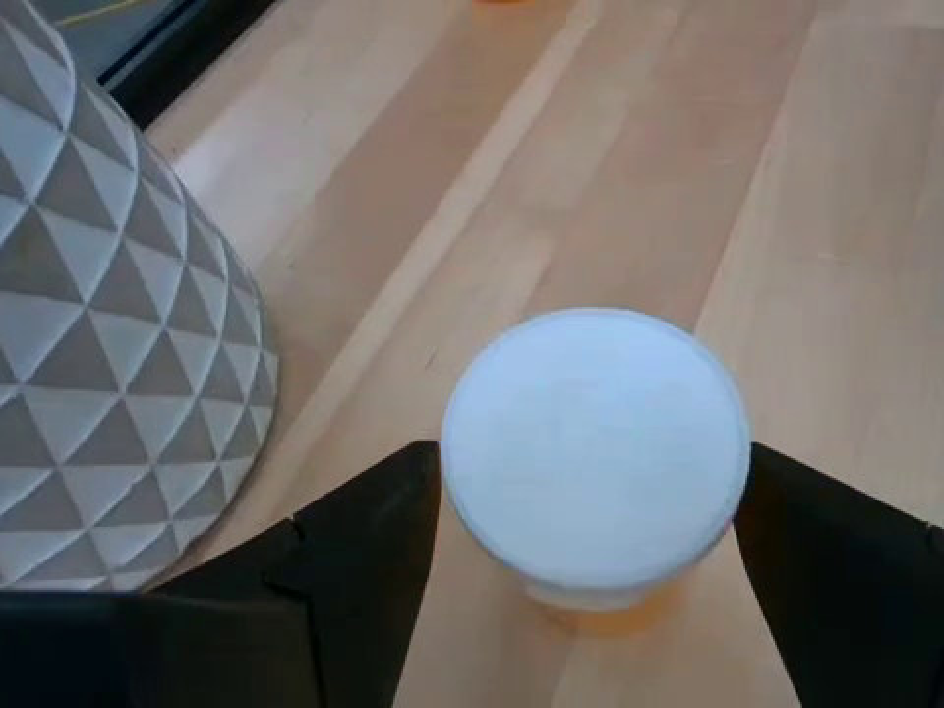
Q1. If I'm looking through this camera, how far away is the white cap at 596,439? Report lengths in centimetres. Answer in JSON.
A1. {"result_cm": 9.6}

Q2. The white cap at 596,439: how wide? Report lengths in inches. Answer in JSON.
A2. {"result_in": 1.8}

